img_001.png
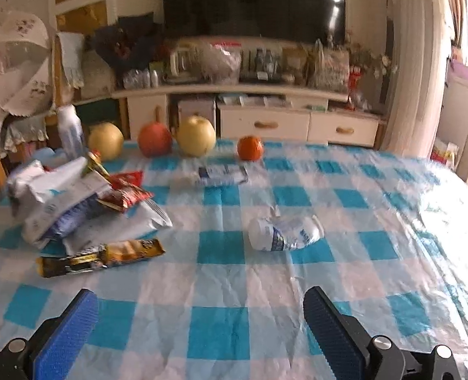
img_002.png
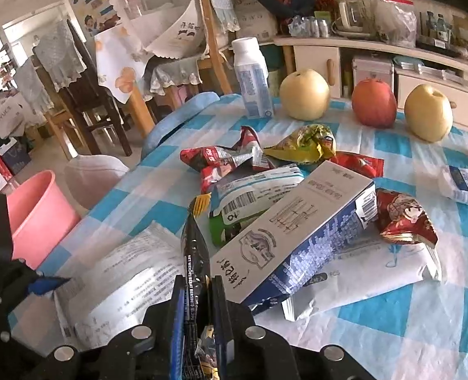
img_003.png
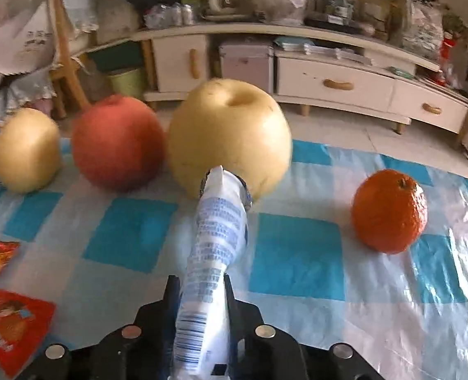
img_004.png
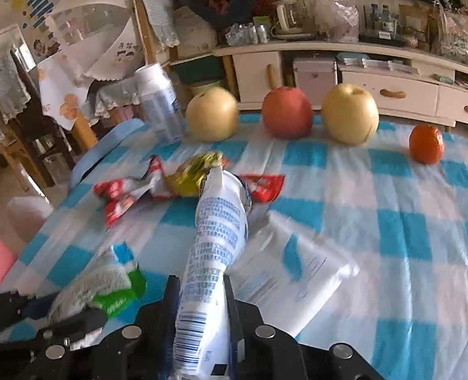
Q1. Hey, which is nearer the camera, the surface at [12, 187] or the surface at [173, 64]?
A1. The surface at [173, 64].

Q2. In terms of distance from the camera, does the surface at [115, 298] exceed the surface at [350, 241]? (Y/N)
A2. N.

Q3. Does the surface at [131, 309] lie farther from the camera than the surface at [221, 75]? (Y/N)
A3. N.

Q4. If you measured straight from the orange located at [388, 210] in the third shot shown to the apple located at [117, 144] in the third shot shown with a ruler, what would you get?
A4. 173 mm.

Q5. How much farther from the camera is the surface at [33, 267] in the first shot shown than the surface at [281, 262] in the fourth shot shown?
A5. 65 mm.

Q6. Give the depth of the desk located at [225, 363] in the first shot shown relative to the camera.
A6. 177 mm.

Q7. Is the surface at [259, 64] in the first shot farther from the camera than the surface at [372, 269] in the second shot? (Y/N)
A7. Y.

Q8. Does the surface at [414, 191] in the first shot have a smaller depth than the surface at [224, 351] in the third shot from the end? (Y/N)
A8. N.

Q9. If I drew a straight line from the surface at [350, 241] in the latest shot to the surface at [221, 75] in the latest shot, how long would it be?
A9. 1364 mm.

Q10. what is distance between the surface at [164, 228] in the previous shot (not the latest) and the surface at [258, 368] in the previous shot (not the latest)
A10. 113 mm.

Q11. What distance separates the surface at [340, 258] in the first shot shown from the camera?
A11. 287 mm.

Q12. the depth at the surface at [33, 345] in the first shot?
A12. 49 mm.

